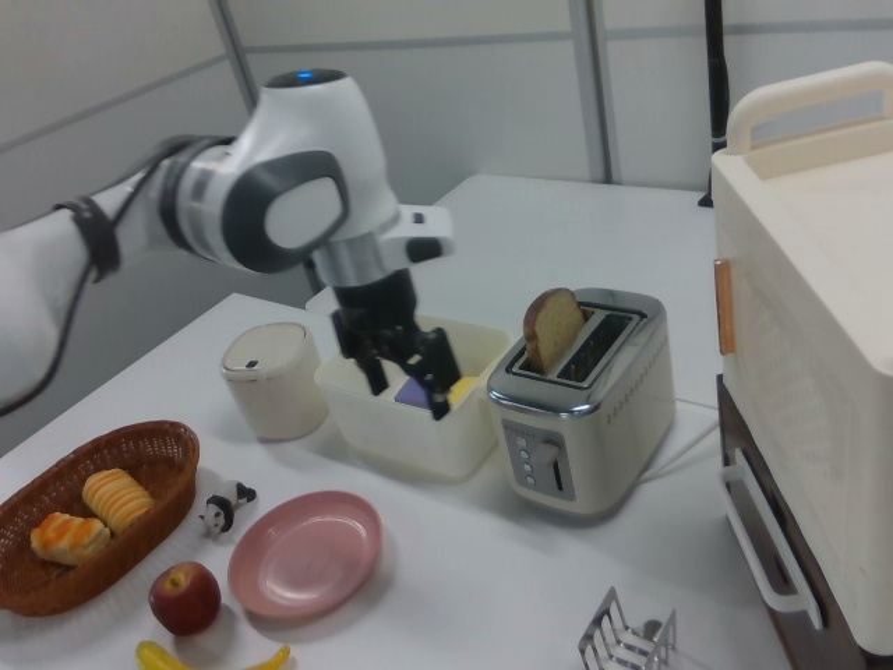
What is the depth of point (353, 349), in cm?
88.4
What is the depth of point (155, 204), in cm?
69.0
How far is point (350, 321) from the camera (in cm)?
78.6
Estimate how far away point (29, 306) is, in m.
0.528
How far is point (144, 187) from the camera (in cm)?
69.0
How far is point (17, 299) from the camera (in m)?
0.522
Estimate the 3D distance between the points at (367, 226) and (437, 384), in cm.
16.8
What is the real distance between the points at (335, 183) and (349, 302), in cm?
13.7
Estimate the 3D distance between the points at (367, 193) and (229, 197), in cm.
12.9
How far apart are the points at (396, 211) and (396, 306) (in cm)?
8.8
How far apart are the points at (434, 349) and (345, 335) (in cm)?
12.9
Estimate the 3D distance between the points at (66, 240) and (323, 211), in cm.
19.4
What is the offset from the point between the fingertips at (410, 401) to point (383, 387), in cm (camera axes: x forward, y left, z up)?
2.8, 3.1, 1.3
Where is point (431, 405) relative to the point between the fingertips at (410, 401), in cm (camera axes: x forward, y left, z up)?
-4.8, -2.2, 0.0
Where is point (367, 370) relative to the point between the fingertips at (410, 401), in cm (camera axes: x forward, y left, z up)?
0.5, 4.5, 3.2
